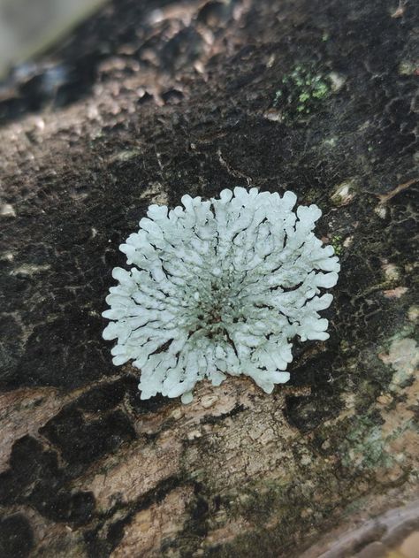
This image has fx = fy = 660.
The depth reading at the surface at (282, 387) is 112 mm.
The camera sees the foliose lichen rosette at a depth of 111 mm.
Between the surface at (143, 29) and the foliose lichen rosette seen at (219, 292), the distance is 43 mm.
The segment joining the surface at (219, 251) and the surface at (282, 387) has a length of 26 mm.
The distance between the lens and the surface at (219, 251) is 111 mm.
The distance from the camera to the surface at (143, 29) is 96 mm.
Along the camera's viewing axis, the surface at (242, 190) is 113 mm out.
